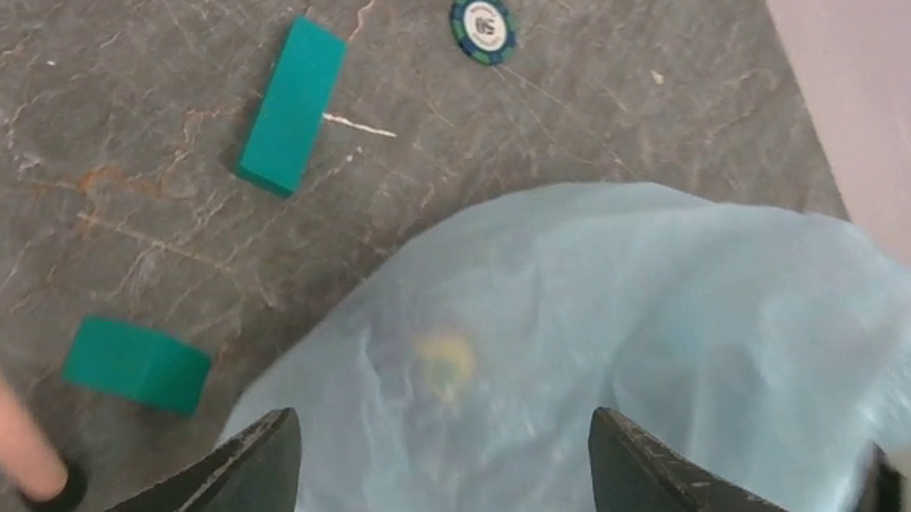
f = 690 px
forward distance from the fingertips along the tool axis to the teal block at 281,143 (inches)	6.5
the teal block at 281,143 side relative to gripper (left/right)	left
